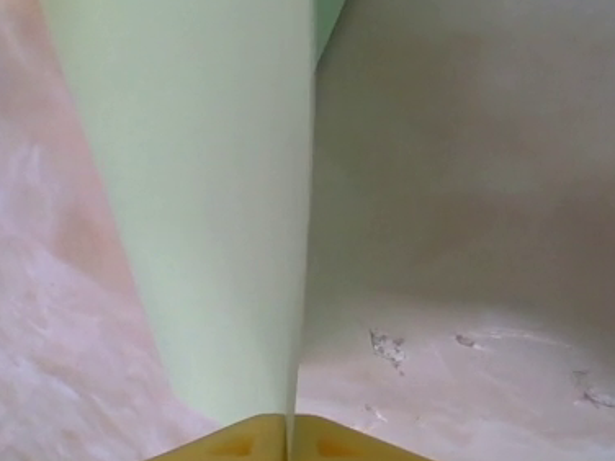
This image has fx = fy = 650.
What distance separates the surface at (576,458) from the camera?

0.106 m

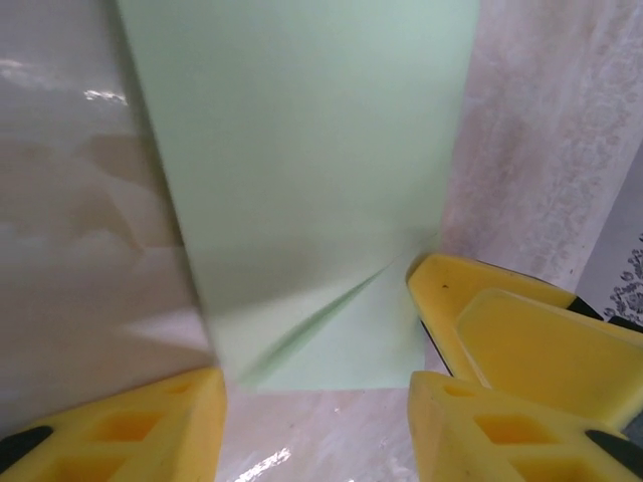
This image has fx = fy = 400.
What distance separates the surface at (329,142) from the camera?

0.093 m

